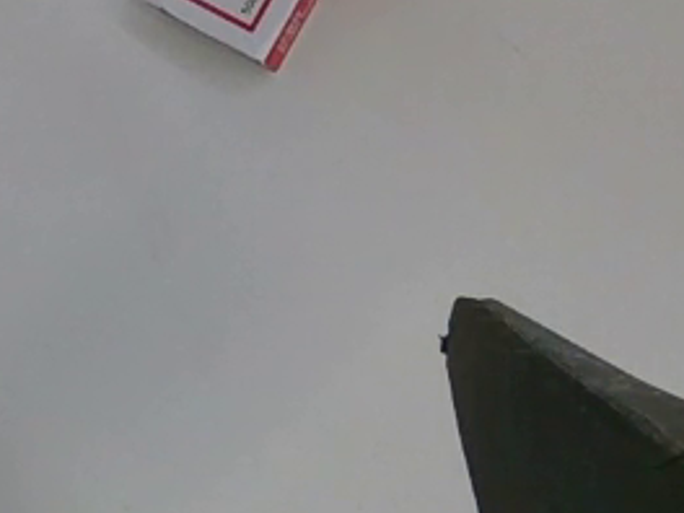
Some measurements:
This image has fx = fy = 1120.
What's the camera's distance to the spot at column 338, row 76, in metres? roughly 0.285 metres
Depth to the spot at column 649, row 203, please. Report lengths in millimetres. roughly 273 millimetres
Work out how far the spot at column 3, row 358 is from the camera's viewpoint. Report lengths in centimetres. roughly 29.9 centimetres
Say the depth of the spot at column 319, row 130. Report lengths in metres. roughly 0.285 metres
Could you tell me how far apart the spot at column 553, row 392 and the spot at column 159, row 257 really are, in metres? roughly 0.185 metres
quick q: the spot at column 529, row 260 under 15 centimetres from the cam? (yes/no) no
